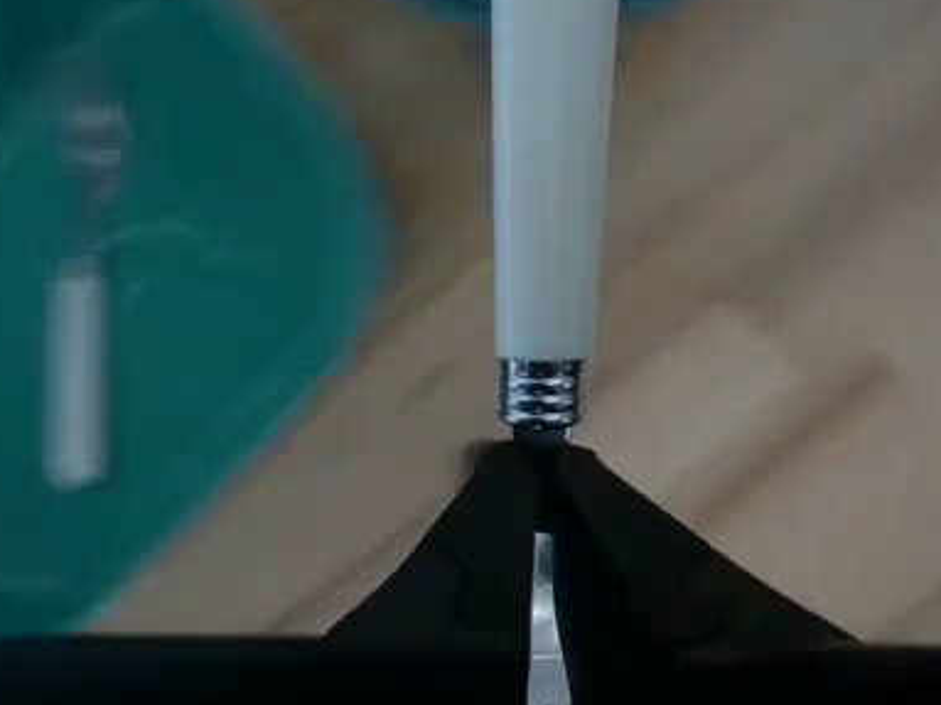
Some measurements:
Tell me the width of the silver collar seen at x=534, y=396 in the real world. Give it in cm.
About 1.1 centimeters.
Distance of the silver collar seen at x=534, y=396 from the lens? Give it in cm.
About 10.4 centimeters.
